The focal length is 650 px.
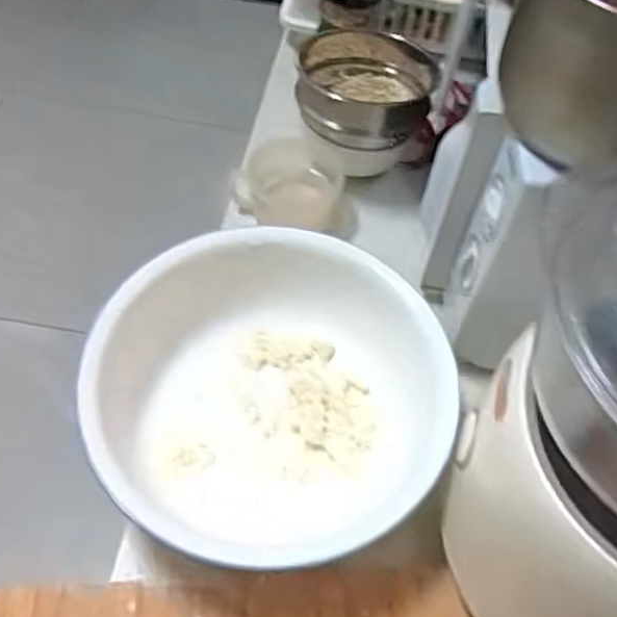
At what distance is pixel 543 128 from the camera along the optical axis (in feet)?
1.505

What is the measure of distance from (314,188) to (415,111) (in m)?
0.152

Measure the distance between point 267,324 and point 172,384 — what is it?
0.354 ft

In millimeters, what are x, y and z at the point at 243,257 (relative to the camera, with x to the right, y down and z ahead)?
(-62, -53, 625)

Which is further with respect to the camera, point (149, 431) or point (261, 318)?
point (261, 318)

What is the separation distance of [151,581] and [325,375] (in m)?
0.225

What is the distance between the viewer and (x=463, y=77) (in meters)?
0.927

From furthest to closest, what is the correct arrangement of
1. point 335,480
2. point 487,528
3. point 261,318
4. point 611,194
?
point 261,318 → point 335,480 → point 487,528 → point 611,194

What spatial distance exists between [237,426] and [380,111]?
0.353 meters

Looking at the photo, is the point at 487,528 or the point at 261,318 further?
the point at 261,318

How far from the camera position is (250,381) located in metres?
0.634

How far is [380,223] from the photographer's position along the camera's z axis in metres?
0.794

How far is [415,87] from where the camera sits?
2.612ft

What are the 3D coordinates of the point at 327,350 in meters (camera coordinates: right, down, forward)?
(0.019, 0.036, 0.654)

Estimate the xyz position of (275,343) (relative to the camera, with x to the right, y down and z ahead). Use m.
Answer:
(-0.033, 0.030, 0.656)

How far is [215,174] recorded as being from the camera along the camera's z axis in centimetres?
210.7

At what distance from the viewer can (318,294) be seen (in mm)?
633

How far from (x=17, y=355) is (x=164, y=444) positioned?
43.78 inches

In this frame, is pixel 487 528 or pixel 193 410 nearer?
pixel 487 528

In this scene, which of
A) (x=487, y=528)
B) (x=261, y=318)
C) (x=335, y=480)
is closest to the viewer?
(x=487, y=528)

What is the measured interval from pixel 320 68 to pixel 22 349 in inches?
42.36

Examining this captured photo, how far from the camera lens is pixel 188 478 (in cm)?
57.5

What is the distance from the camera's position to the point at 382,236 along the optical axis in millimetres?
798
